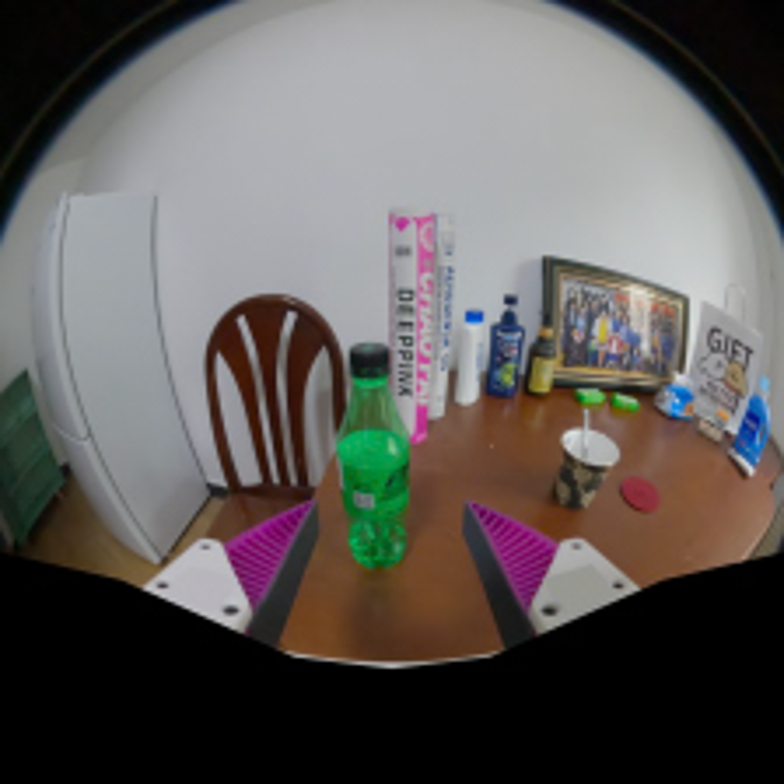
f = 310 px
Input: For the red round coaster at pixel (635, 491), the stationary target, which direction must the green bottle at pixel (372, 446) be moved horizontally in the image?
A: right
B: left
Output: A
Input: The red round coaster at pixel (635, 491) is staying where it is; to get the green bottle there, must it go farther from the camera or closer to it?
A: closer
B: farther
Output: B
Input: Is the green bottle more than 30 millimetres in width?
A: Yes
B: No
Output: A
